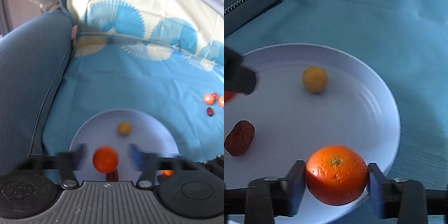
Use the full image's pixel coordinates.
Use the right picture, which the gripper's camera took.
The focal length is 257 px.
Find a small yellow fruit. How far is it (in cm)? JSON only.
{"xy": [315, 79], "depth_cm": 25.1}
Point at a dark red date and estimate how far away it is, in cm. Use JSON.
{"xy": [238, 138], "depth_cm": 20.8}
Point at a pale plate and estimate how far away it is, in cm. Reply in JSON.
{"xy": [339, 104], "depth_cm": 24.7}
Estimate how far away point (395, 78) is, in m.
0.281
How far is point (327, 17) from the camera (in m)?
0.358
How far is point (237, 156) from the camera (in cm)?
21.1
